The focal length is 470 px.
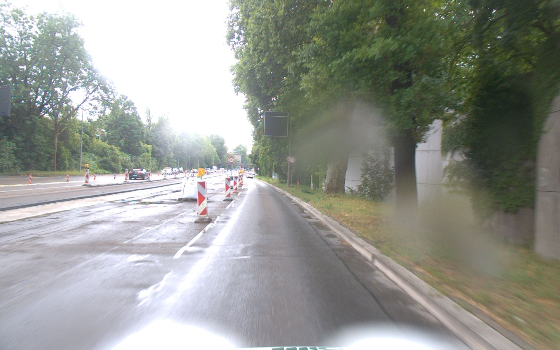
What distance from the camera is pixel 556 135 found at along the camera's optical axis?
9.33m

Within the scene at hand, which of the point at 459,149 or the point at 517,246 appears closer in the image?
the point at 517,246

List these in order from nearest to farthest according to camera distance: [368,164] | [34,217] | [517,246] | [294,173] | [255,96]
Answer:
[517,246] < [34,217] < [368,164] < [255,96] < [294,173]

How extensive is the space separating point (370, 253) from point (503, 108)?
7143 mm

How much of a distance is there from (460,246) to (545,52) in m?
4.29

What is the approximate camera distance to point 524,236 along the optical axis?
12.5 meters

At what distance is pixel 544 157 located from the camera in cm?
984

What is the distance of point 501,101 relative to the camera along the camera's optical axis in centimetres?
1274

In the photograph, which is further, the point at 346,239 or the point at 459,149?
the point at 459,149

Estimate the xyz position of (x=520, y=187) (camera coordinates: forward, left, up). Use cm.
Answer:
(1265, -633, -38)

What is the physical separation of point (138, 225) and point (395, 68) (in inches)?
323

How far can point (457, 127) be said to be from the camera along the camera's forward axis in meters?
18.0

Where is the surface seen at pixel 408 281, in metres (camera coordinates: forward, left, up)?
(6.39, -1.68, -1.42)

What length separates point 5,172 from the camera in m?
44.7

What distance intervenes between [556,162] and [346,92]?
215 inches

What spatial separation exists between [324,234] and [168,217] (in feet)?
20.9

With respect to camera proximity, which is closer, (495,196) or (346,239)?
(346,239)

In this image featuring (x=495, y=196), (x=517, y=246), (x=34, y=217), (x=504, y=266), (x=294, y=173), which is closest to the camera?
(x=504, y=266)

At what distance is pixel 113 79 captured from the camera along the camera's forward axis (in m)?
58.9

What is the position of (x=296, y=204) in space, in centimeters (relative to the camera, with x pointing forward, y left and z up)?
(2313, -58, -151)

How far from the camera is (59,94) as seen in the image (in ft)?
183

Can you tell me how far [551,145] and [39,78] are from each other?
56113 millimetres

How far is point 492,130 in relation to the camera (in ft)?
44.0
